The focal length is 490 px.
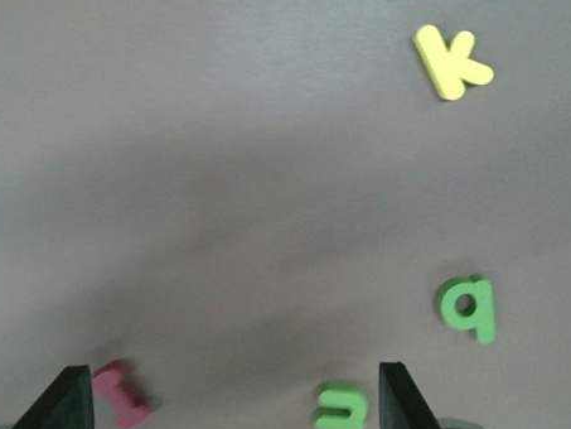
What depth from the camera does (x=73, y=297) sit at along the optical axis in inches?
9.06

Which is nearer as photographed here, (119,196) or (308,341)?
(119,196)

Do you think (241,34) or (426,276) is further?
(426,276)

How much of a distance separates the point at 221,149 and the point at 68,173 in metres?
0.070

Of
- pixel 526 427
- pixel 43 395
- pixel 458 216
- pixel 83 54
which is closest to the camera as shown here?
pixel 43 395

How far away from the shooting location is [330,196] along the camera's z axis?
223mm

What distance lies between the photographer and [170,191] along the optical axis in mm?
219

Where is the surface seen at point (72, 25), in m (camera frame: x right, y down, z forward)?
(-0.091, -0.080, 0.200)

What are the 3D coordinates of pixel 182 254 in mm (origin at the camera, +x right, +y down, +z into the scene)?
(-48, 18, 227)

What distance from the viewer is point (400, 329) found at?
241mm

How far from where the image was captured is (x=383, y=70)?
8.26 inches

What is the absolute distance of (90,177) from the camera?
216mm

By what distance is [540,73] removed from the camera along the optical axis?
0.213m

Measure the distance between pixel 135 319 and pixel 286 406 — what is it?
8.7 cm

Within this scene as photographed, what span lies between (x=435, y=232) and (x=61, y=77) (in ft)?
0.596

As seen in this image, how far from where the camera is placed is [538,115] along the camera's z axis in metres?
0.218

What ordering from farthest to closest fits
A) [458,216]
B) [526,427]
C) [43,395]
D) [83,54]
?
1. [526,427]
2. [458,216]
3. [83,54]
4. [43,395]

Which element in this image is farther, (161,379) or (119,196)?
(161,379)

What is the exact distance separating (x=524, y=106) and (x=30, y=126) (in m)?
0.219

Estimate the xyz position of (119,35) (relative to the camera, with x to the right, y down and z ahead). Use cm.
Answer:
(-7.1, -7.6, 20.2)

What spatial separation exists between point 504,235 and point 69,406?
0.635 feet

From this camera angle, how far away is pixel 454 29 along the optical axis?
207mm

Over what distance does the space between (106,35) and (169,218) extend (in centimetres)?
8.4
